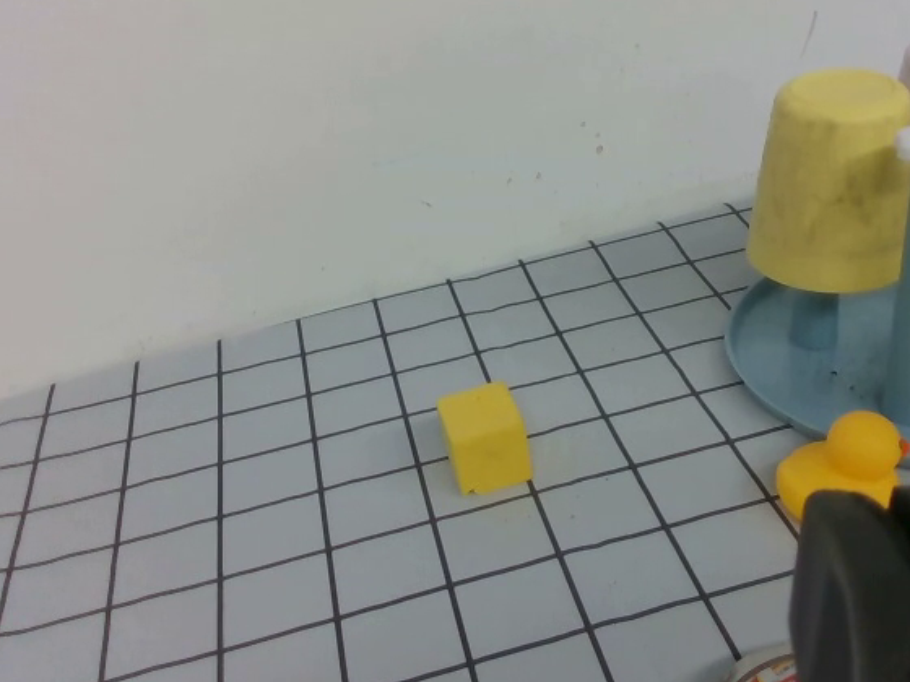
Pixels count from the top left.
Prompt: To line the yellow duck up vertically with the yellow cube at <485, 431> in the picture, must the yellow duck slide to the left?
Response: yes

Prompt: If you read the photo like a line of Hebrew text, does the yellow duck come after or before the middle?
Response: before

